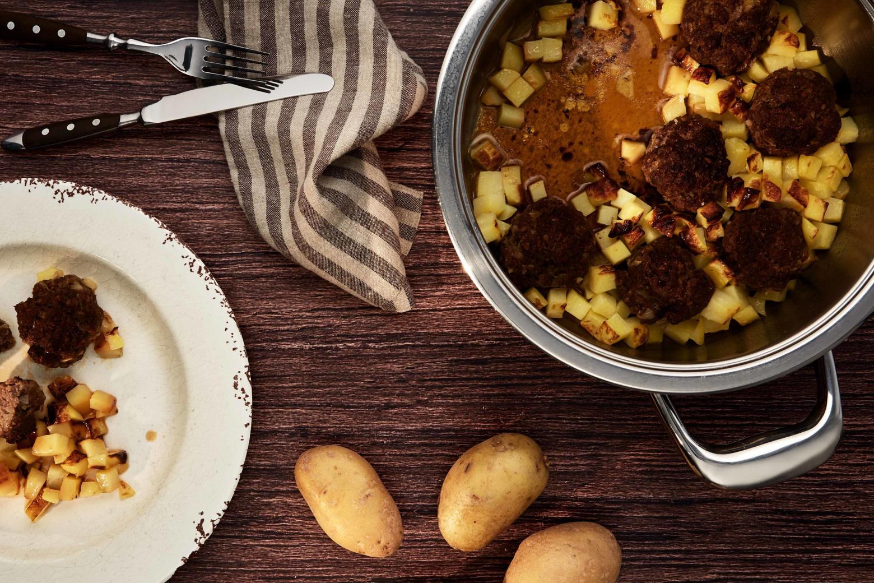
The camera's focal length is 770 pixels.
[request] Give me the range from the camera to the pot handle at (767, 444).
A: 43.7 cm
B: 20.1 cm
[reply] A: 43.7 cm
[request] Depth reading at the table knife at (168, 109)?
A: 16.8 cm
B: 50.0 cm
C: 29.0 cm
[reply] B: 50.0 cm
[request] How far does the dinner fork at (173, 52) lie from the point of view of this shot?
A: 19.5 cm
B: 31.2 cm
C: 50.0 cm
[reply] C: 50.0 cm
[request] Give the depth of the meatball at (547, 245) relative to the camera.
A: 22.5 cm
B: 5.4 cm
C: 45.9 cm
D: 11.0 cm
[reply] C: 45.9 cm
